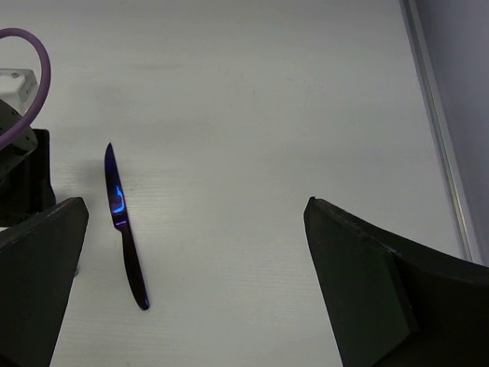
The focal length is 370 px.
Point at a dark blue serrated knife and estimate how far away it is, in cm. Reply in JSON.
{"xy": [118, 207], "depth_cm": 45.3}
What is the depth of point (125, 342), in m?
0.396
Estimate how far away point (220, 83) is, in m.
0.518
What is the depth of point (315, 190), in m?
0.450
